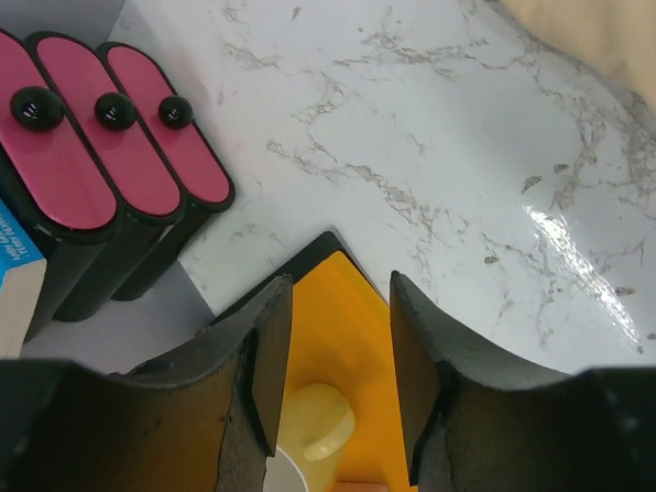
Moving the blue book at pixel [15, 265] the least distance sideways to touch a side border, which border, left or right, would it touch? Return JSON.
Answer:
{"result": "left"}
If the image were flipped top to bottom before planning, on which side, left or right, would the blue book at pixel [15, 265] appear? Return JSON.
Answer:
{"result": "left"}
